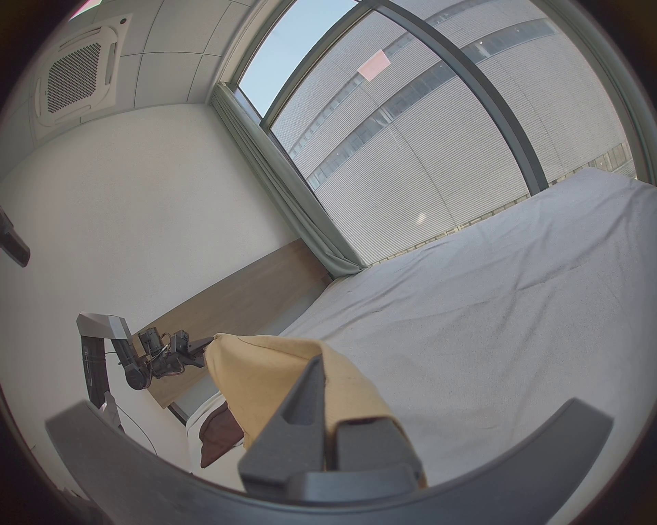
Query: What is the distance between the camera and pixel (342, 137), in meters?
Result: Seen from the camera, pixel (342, 137) lies at a depth of 1.117 m.
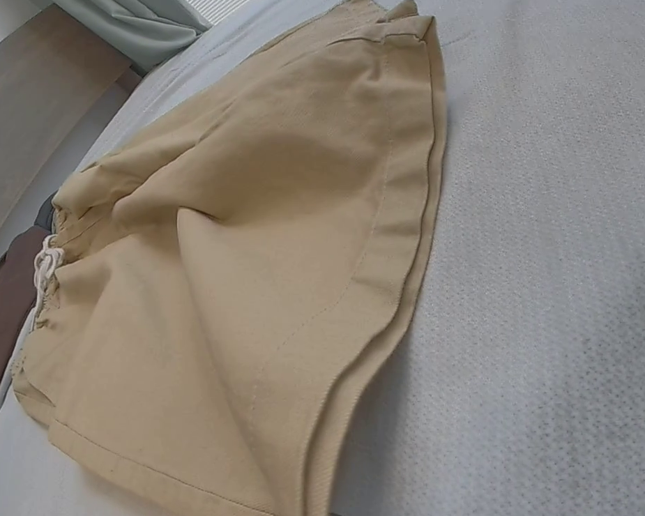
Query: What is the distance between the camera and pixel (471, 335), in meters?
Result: Seen from the camera, pixel (471, 335) lies at a depth of 0.091 m.
